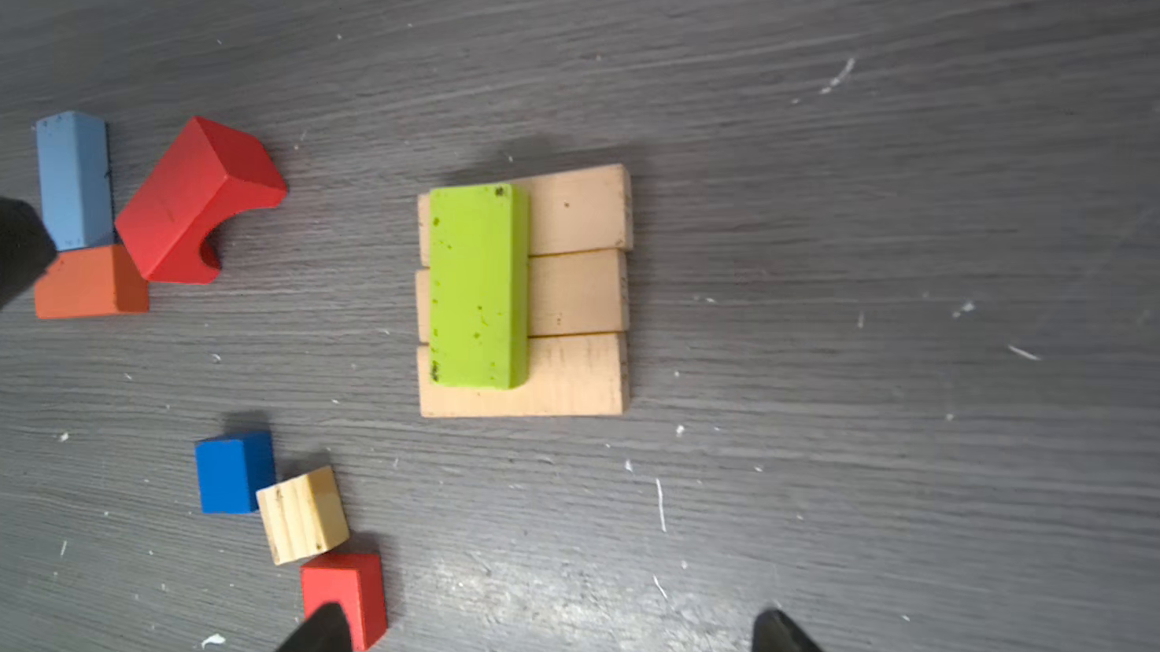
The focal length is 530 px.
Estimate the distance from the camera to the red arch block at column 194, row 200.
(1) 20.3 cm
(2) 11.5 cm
1
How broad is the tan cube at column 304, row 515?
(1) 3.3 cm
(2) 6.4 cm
1
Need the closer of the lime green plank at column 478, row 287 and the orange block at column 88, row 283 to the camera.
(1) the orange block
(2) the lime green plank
2
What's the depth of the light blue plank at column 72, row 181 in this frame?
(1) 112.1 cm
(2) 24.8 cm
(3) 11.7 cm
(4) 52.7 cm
2
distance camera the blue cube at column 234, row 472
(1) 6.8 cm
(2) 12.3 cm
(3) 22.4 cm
3
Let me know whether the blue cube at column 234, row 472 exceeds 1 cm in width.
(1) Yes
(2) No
1
